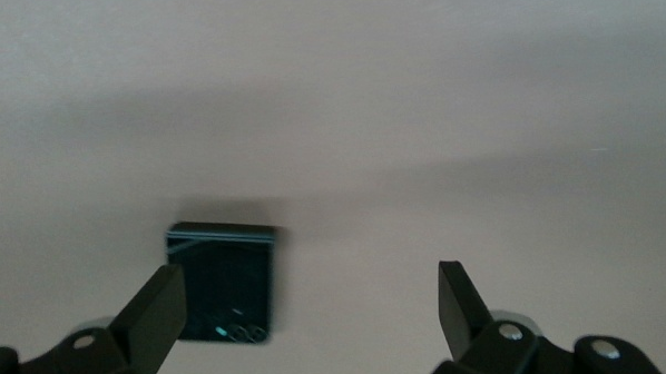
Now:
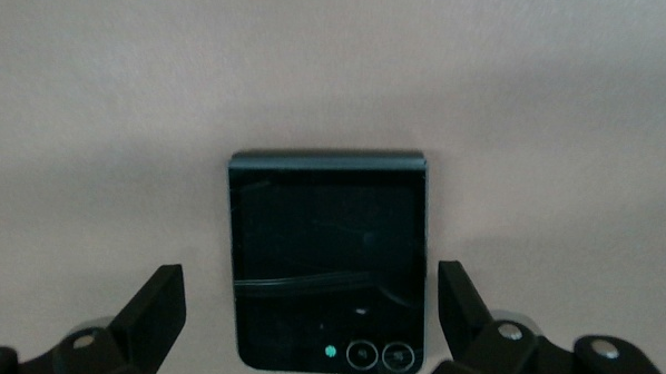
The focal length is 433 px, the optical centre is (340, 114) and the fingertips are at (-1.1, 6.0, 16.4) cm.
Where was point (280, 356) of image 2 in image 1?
[192, 333]
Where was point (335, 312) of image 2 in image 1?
[225, 311]
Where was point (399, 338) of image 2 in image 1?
[258, 326]
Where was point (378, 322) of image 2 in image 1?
[247, 317]
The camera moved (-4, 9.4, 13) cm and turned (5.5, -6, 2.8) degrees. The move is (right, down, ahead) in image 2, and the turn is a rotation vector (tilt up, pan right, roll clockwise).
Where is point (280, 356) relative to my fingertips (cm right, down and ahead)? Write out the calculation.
In image 1: (192, 333)
Lens distortion: small
Corrected for the turn = (192, 333) rotated by (-5.5, 6, -2.8) degrees = (246, 387)
Parallax in x = 246 − 280 = -34 px
Pixels from centre = 246 − 340 = -94 px
Depth = (focal length × move right − pixels from centre × move ahead) ÷ parallax = (433 × (-4) − (-94) × 13) ÷ (-34) = (-1732 − (-1222)) ÷ (-34) = -510 ÷ (-34) = 15.0 cm
Right of the camera = (x − centre x) × depth ÷ focal length = (280 − 340) × 15.0 ÷ 433 = -2.1 cm
Down from the camera = (y − centre y) × depth ÷ focal length = (356 − 114) × 15.0 ÷ 433 = 8.4 cm
Offset = (right, down, depth) − fingertips = (-2.1, 8.4, 15.0) − (-1.1, 6.0, 16.4) = (-1.0, 2.4, -1.4) cm
Would the fingertips close on that exact spot? no
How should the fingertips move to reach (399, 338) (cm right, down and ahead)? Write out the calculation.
In image 1: (258, 326)
Lens distortion: small
Corrected for the turn = (258, 326) rotated by (-5.5, 6, -2.8) degrees = (313, 380)
Parallax in x = 313 − 399 = -86 px
Pixels from centre = 313 − 340 = -27 px
Depth = (focal length × move right − pixels from centre × move ahead) ÷ parallax = (433 × (-4) − (-27) × 13) ÷ (-86) = (-1732 − (-351)) ÷ (-86) = -1381 ÷ (-86) = 16.1 cm
Right of the camera = (x − centre x) × depth ÷ focal length = (399 − 340) × 16.1 ÷ 433 = 2.2 cm
Down from the camera = (y − centre y) × depth ÷ focal length = (338 − 114) × 16.1 ÷ 433 = 8.3 cm
Offset = (right, down, depth) − fingertips = (2.2, 8.3, 16.1) − (-1.1, 6.0, 16.4) = (3.3, 2.3, -0.3) cm
Would the fingertips close on that exact spot? no
